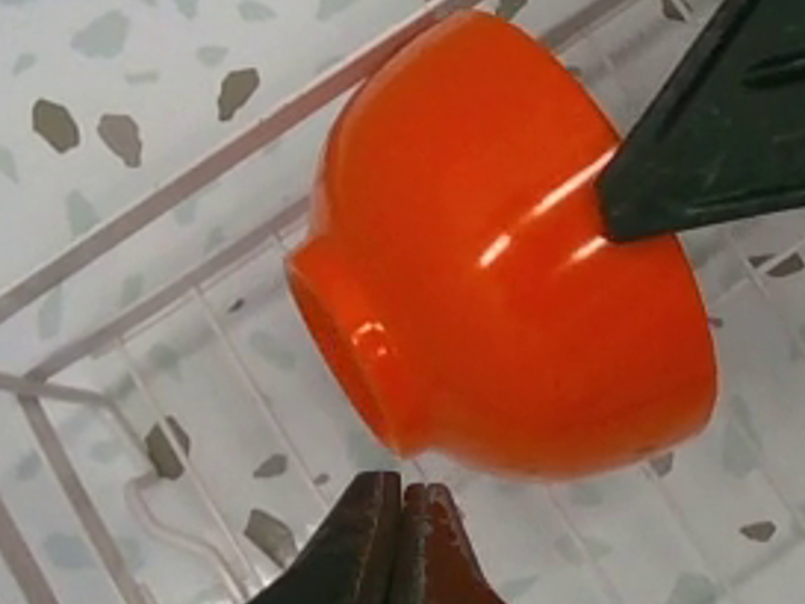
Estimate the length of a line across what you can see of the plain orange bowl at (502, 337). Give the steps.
True span ~ 8.8 cm
Edges: (373, 79), (599, 469)
Span in the image = sqrt((599 - 373)**2 + (469 - 79)**2) = 451 px
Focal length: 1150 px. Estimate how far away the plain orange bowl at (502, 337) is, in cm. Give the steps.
Depth = focal length * true span / span in the image = 1150 * 8.8 / 451 = 22.4 cm
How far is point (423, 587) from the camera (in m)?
0.104
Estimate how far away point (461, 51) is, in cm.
21.8
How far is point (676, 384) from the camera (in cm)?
21.8
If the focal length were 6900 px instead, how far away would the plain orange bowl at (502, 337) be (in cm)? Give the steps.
Depth = focal length * true span / span in the image = 6900 * 8.8 / 451 = 134.6 cm
